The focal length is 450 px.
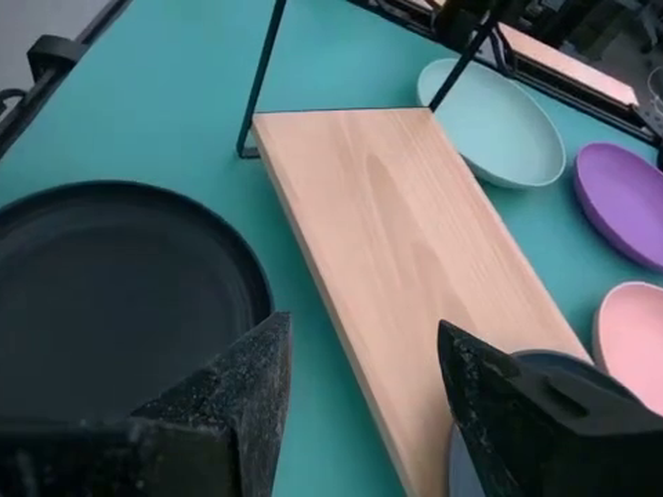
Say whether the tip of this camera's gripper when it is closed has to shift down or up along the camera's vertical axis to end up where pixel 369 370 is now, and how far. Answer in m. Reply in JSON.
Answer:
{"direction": "down", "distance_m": 0.058}

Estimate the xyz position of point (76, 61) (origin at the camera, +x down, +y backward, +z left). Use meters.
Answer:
(-0.158, -0.368, 0.216)

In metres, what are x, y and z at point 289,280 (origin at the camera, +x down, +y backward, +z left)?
(0.025, -0.339, 0.032)

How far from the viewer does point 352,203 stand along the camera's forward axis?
346mm

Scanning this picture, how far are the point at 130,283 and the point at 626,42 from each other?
13.384ft

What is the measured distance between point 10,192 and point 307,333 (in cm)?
22.5

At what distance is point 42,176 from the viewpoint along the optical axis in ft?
1.01

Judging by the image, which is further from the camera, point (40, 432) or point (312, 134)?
point (312, 134)

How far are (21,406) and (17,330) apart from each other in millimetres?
45

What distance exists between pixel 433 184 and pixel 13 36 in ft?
5.43

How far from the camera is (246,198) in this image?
366 millimetres

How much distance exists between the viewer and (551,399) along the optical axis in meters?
0.07

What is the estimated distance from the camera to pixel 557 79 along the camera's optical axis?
0.66 meters

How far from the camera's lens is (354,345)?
0.29 metres

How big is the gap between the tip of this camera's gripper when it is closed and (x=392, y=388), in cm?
18.7

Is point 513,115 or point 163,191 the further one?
point 513,115

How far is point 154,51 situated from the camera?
1.342ft

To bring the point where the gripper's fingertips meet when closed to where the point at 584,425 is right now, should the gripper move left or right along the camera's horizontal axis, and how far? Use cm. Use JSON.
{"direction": "right", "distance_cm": 2.6}

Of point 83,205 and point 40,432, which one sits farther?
point 83,205

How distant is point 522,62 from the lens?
25.45 inches

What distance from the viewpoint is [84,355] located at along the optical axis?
0.26 meters

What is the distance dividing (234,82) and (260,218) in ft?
0.52

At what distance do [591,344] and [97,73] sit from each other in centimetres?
50.3

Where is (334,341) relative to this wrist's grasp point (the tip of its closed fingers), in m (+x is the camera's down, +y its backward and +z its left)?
(0.049, -0.217, 0.005)

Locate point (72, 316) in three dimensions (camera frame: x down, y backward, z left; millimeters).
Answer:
(42, -268, 160)

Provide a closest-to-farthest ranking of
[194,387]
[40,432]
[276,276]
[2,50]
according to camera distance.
[40,432]
[194,387]
[276,276]
[2,50]

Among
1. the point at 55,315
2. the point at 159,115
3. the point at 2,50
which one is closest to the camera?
the point at 55,315
